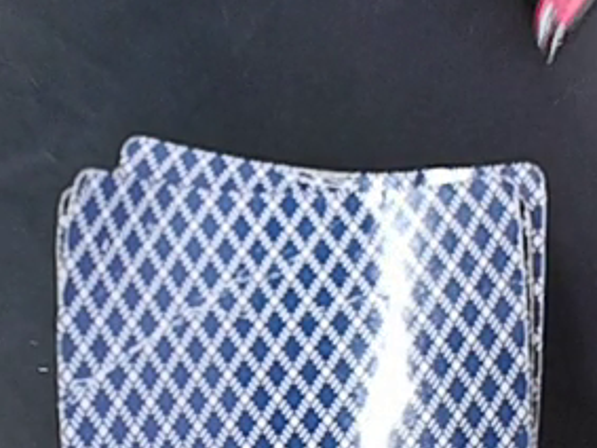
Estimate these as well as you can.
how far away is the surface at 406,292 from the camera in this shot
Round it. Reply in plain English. Seen from the camera, the surface at 406,292 lies at a depth of 9 cm.
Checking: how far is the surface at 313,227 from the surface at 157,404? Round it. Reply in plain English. The surface at 157,404 lies at a distance from the surface at 313,227 of about 3 cm.
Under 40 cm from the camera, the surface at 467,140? Yes
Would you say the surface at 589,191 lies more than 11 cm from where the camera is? Yes
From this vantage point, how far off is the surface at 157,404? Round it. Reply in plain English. Measured from the camera, the surface at 157,404 is 8 cm away.
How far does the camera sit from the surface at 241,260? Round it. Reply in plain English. The surface at 241,260 sits 9 cm from the camera.
